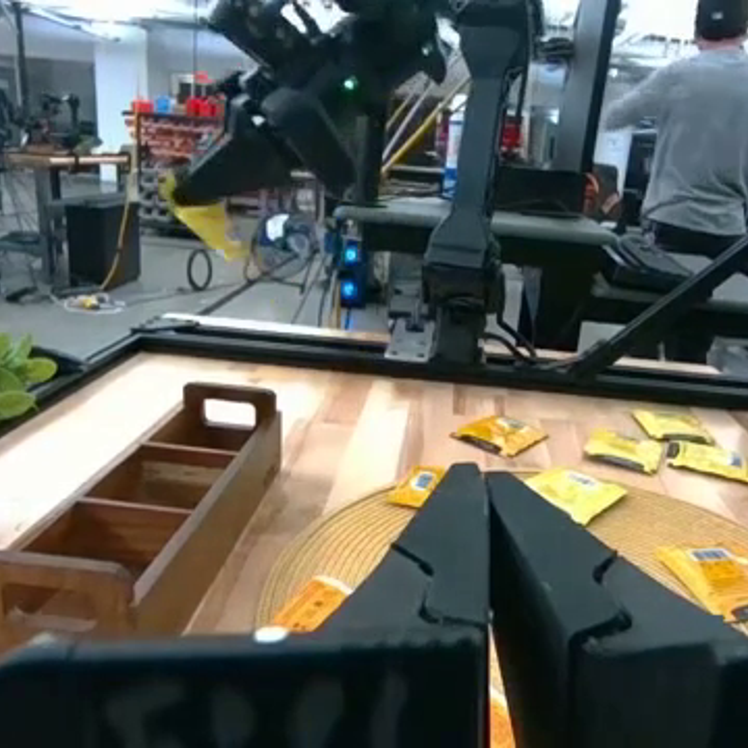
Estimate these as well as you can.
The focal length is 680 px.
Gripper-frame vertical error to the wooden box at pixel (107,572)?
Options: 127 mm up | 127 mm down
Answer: 127 mm down
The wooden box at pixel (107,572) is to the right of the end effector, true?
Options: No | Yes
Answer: No
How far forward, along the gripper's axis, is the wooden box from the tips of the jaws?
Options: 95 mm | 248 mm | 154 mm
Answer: 154 mm
